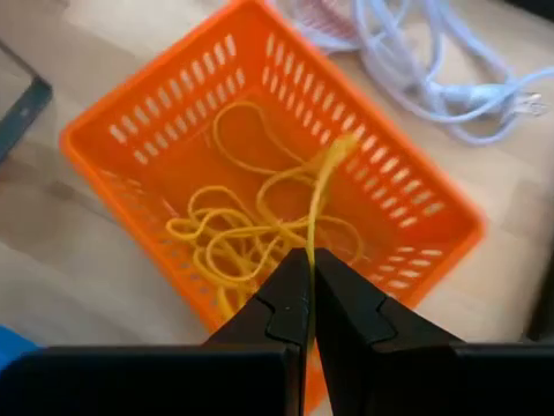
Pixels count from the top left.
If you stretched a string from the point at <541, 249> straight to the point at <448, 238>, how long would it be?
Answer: Approx. 3.4 inches
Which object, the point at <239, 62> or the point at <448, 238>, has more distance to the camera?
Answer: The point at <239, 62>
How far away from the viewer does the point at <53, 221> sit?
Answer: Approx. 8.2 inches
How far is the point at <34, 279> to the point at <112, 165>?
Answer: Approx. 3.2 inches
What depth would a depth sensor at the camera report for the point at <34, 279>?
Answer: Approx. 8.0 inches
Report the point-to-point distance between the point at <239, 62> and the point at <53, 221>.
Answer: Approx. 5.3 inches
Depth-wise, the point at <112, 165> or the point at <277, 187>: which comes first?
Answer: The point at <112, 165>
